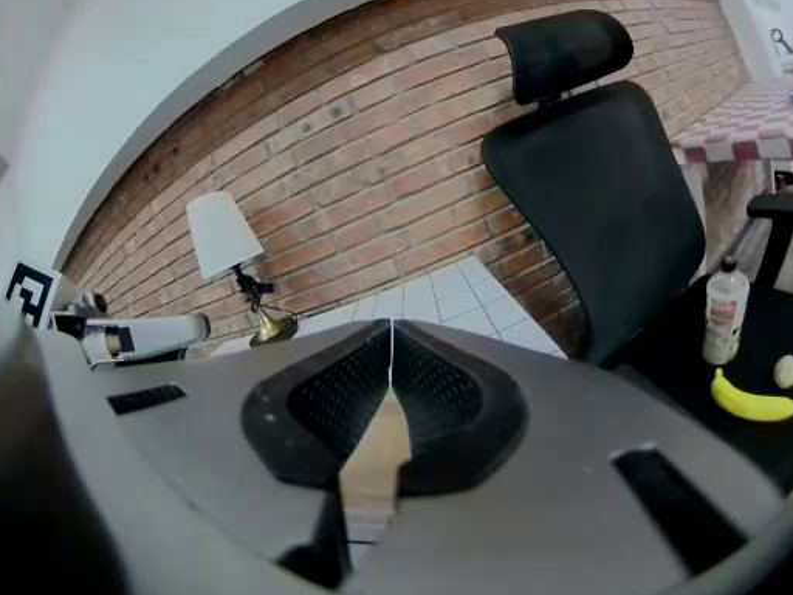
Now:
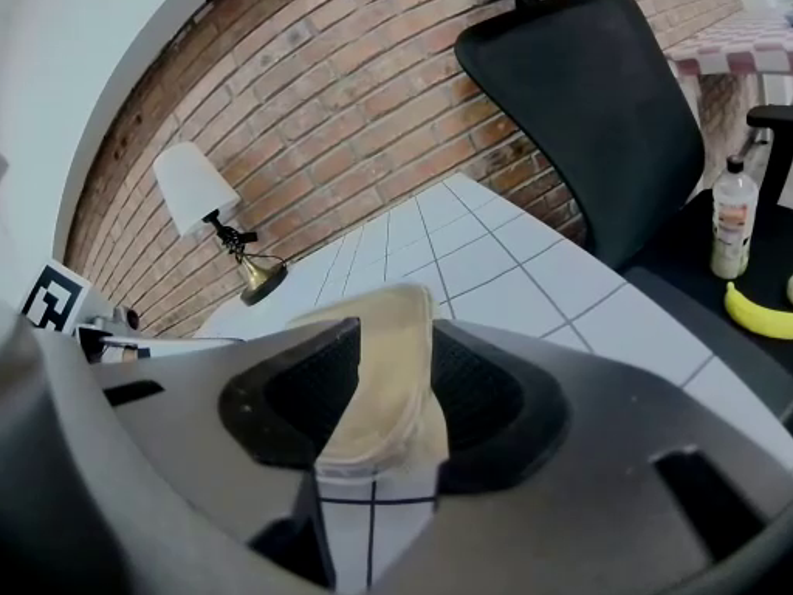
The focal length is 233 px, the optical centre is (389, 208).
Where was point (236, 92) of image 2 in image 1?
[274, 151]
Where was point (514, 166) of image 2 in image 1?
[524, 252]
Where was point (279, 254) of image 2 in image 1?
[292, 308]
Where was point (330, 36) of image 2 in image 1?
[369, 116]
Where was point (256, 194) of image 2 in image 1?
[279, 248]
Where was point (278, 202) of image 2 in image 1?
[298, 259]
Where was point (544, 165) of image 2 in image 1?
[551, 253]
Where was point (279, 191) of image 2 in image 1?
[301, 249]
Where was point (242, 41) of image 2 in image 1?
[287, 104]
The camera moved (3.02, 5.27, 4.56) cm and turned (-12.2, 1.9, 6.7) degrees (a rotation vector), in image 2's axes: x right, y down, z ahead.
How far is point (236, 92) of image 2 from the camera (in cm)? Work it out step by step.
In image 1: (274, 151)
Lens distortion: too large to triangulate
Depth ≈ 47.5 cm
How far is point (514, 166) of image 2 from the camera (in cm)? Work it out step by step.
In image 1: (524, 252)
Lens distortion: too large to triangulate
Depth ≈ 52.0 cm
